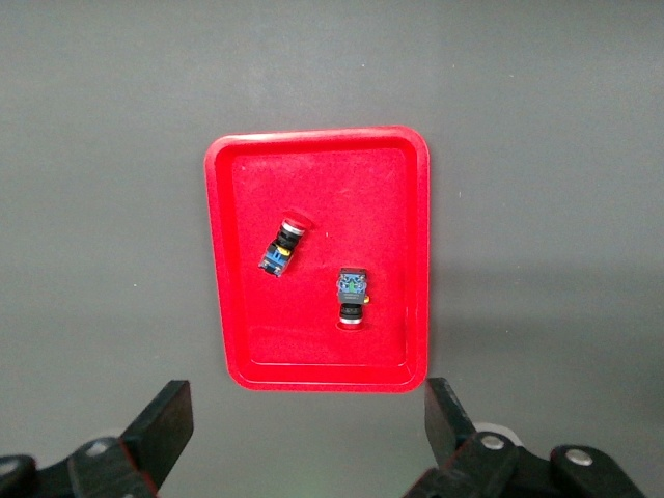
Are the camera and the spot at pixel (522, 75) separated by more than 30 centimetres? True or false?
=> true
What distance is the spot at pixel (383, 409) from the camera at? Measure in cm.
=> Around 56.1 centimetres.
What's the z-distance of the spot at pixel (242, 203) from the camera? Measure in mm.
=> Looks like 515 millimetres.
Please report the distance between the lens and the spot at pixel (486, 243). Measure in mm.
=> Approximately 495 millimetres.
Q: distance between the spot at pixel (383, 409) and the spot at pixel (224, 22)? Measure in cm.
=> I get 53.6 centimetres.
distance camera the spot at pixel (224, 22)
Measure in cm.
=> Depth: 46.9 centimetres.
